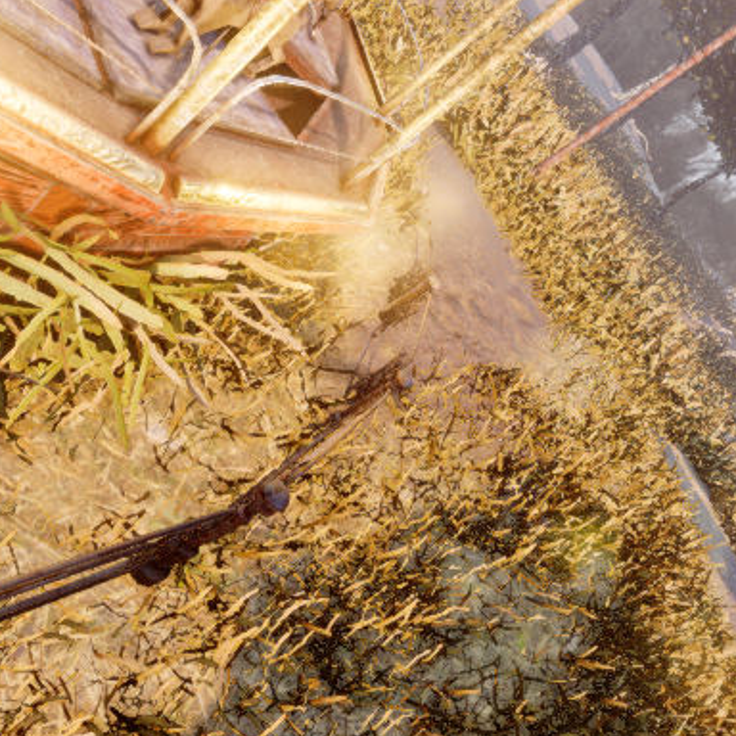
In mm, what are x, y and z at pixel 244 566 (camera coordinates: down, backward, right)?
(1382, -4302, -829)

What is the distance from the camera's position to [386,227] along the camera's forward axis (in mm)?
7682

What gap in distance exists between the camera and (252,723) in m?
3.70

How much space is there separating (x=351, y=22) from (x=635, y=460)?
6.49 meters

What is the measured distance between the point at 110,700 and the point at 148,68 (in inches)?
132

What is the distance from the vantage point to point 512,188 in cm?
1157

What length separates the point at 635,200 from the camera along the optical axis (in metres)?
44.8

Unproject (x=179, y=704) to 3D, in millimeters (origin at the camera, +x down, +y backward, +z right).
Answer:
(1866, -3441, -1021)

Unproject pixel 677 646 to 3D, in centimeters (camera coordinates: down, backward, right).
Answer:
(292, -597, 324)

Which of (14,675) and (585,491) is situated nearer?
(14,675)

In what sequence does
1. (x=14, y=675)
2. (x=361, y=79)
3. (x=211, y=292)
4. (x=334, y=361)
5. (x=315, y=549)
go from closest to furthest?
(x=14, y=675) < (x=211, y=292) < (x=315, y=549) < (x=334, y=361) < (x=361, y=79)

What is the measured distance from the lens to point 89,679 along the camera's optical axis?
3.35 meters

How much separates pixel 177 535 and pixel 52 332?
5.88 feet

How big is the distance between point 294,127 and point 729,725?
7381mm

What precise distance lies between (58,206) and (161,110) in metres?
0.98

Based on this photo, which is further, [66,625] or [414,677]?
[414,677]

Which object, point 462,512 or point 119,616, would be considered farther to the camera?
point 462,512

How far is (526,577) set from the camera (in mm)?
5421

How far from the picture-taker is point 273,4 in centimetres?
259

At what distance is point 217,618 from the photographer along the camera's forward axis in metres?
3.84

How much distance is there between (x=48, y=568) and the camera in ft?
6.91

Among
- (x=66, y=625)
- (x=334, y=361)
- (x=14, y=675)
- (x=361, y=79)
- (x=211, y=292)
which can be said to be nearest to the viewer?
(x=14, y=675)

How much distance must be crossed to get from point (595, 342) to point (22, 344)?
9.53 metres
